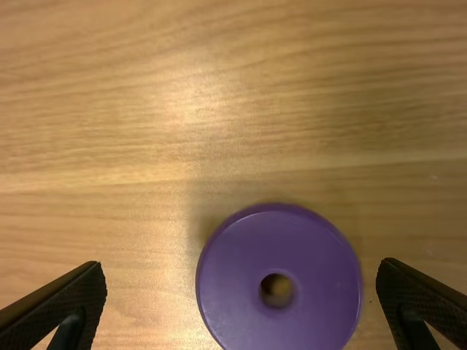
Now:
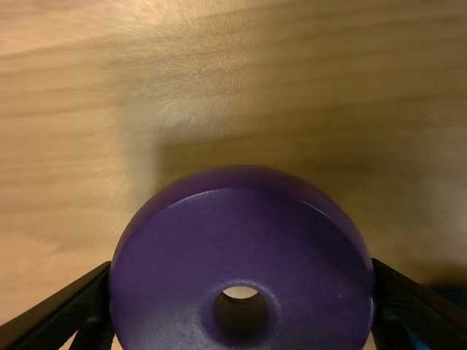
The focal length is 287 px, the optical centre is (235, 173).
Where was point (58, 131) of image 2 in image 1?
[154, 234]
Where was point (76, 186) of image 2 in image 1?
[154, 276]
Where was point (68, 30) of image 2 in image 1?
[179, 172]
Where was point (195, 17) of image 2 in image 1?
[260, 171]
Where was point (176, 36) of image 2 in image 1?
[246, 182]
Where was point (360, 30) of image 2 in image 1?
[370, 189]
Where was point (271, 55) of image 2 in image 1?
[308, 199]
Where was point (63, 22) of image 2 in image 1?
[177, 167]
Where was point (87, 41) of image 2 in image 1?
[189, 179]
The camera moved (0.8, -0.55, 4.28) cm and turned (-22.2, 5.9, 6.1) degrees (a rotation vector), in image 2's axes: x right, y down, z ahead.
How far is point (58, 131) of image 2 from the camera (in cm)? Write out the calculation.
In image 1: (154, 234)
Lens distortion: small
Without the rotation = (154, 234) rotated by (22.2, -5.9, -6.1) degrees = (123, 132)
Disparity in x = 123 - 58 = 65 px
Pixels from centre = 123 - 235 = -112 px
Depth = (focal length * move right - pixels from centre * move ahead) / disparity = (287 * 0.8 - (-112) * 4.28) / 65 = (229.6 - (-479.36)) / 65 = 708.96 / 65 = 10.9 cm
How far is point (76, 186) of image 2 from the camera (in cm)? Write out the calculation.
In image 1: (154, 276)
Lens distortion: small
Without the rotation = (154, 276) rotated by (22.2, -5.9, -6.1) degrees = (133, 171)
Disparity in x = 133 - 76 = 57 px
Pixels from centre = 133 - 235 = -102 px
Depth = (focal length * move right - pixels from centre * move ahead) / disparity = (287 * 0.8 - (-102) * 4.28) / 57 = (229.6 - (-436.56)) / 57 = 666.16 / 57 = 11.7 cm
